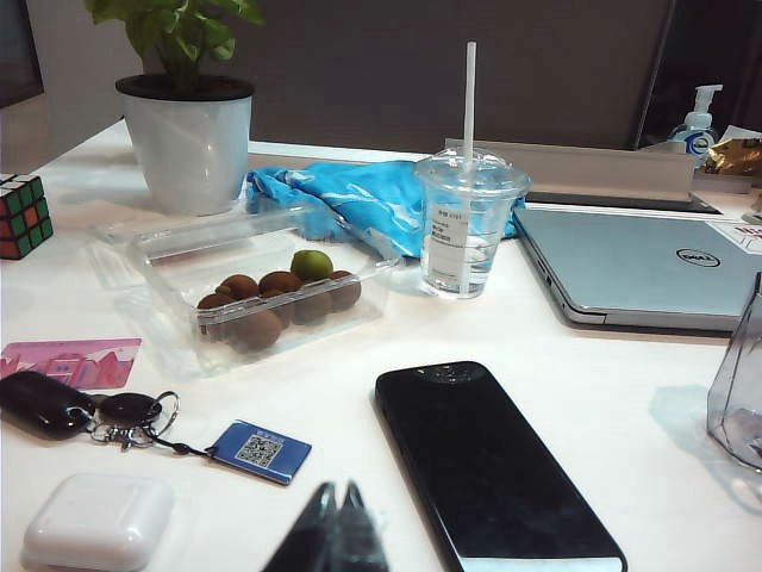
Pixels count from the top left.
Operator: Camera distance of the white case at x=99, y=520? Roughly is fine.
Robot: 233 millimetres
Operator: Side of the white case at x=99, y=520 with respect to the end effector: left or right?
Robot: Left
